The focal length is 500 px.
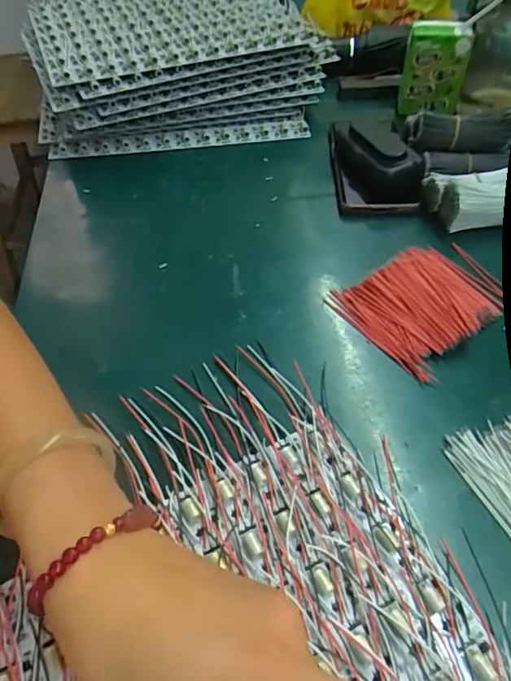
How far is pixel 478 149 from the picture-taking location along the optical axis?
0.472m

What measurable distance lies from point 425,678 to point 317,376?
0.184 metres

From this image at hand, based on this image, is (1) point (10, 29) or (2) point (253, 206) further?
(1) point (10, 29)

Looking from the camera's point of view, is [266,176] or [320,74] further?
[320,74]

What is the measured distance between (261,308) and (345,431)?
4.82 inches

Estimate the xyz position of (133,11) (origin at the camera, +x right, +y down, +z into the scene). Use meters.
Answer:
(-0.145, -0.394, 0.594)

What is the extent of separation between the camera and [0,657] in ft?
0.808

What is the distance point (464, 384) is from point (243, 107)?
1.295ft

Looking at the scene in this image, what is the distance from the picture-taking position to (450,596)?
0.261 meters

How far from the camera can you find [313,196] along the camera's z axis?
48.5 centimetres

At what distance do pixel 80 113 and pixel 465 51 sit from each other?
403 millimetres

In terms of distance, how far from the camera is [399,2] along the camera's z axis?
0.618 meters

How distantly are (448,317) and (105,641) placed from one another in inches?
11.81

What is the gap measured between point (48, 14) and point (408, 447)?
65.9cm

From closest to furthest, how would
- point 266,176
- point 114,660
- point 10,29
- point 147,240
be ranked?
1. point 114,660
2. point 147,240
3. point 266,176
4. point 10,29

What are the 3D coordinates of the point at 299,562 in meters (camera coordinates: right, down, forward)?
(0.025, 0.123, 0.274)

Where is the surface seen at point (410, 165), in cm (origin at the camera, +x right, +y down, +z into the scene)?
(14.3, -16.2, 45.8)

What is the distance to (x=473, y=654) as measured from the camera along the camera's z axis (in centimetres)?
24.2

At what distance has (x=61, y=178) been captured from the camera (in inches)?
20.30

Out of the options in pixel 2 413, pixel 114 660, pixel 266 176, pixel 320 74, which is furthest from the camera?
pixel 320 74

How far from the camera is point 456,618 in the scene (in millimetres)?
256

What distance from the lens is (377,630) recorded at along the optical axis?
0.253 meters

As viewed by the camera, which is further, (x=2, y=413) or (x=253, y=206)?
(x=253, y=206)
